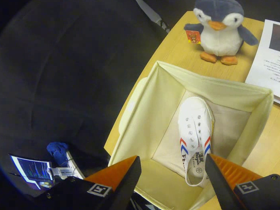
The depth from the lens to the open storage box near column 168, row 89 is 29 cm.
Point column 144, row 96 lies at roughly 25 cm from the camera.
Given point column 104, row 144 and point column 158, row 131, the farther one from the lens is point column 104, row 144.
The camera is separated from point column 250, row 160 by 20 cm.
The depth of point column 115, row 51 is 76 cm.
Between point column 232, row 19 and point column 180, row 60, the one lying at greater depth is point column 180, row 60.
